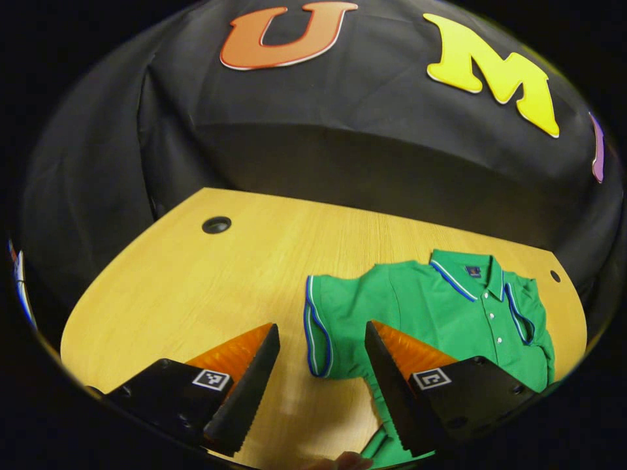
Question: Identify the one closer to the camera: the spot at <379, 107> or the spot at <216, 294>.
Answer: the spot at <216, 294>

Question: Report the depth value at the spot at <317, 371>. Roughly is fine.
Answer: ~15 centimeters

Question: Which is closest to the camera between the spot at <335, 354> and the spot at <381, 202>?
Answer: the spot at <335, 354>

Question: Please tell me whether the spot at <386, 331> or the spot at <213, 168> is farther from the camera.
Answer: the spot at <213, 168>

Question: So how far is the spot at <379, 107> from the spot at <386, 331>? Roughly is fine.
Answer: ~36 centimeters

